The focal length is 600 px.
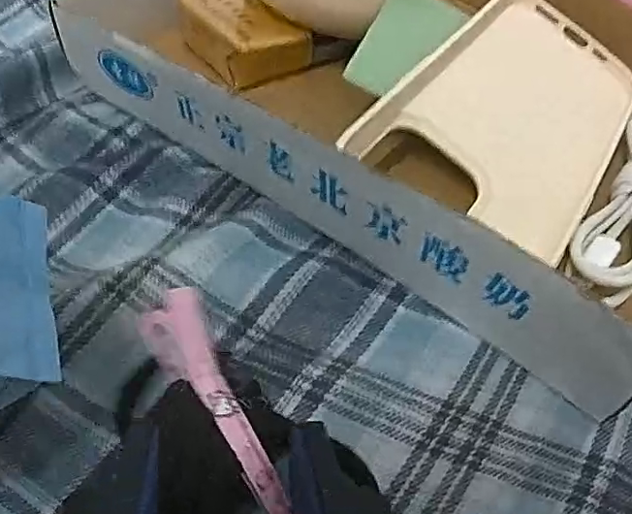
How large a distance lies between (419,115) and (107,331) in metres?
0.12

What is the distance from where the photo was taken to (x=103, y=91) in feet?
0.73

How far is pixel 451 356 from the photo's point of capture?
159mm

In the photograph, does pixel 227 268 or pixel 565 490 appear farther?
pixel 227 268

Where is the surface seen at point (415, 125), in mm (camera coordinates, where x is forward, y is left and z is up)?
(190, -33, 43)

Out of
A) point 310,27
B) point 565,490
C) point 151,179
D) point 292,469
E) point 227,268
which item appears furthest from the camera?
point 310,27

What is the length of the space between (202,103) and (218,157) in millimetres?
23

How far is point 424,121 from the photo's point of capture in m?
0.19

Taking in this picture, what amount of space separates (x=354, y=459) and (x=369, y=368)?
0.112ft

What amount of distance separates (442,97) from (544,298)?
9.0cm

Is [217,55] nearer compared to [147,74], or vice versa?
[147,74]

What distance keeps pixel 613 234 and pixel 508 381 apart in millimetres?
65

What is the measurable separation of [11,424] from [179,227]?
79 millimetres

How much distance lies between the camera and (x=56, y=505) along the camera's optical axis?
12.1cm

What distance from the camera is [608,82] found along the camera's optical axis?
22.2 cm

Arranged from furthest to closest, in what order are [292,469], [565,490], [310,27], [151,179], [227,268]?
[310,27], [151,179], [227,268], [565,490], [292,469]

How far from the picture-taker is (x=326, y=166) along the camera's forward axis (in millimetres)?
157

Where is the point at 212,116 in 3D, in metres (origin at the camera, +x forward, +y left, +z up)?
(0.179, 0.031, 0.043)

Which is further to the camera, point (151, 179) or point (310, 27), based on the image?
point (310, 27)

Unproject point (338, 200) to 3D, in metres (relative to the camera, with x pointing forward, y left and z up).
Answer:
(0.165, -0.006, 0.016)

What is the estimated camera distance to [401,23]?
21.3 centimetres

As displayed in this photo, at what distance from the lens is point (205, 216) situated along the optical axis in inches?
7.31

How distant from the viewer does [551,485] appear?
135mm
